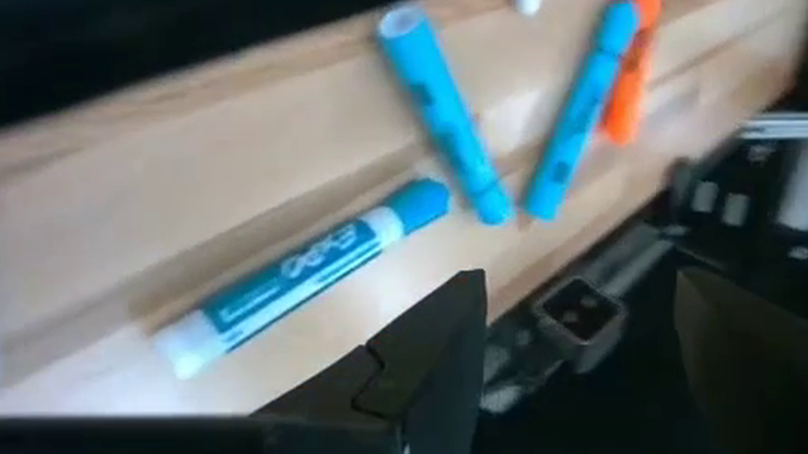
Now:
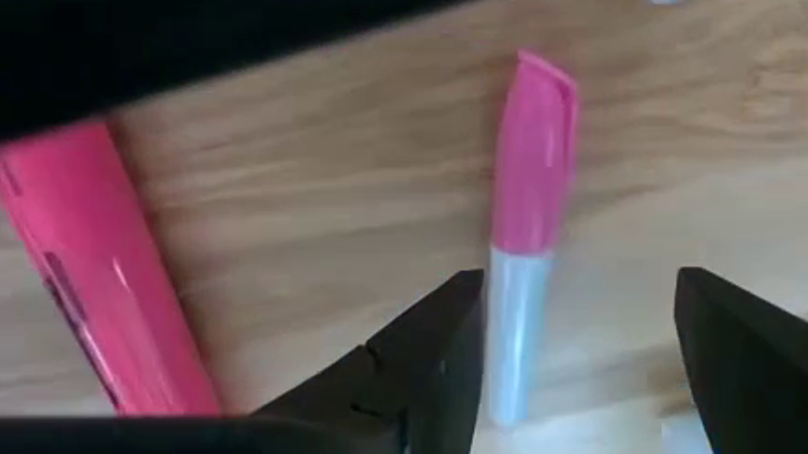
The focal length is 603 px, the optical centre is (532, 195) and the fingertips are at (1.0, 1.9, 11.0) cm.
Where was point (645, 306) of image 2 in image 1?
[106, 248]
